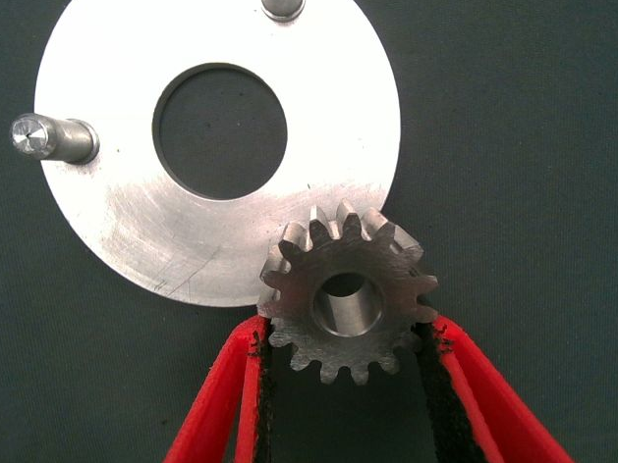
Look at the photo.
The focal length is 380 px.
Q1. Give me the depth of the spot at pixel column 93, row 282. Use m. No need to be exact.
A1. 0.15 meters

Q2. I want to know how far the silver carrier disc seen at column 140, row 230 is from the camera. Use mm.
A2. 148 millimeters

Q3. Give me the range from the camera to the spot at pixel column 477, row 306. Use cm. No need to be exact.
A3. 16 centimeters

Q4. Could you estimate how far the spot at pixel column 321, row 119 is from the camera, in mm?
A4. 144 millimeters

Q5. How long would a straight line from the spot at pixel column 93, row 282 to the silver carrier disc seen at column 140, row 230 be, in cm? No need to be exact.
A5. 3 centimeters

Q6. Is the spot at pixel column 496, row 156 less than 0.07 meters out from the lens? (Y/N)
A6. N

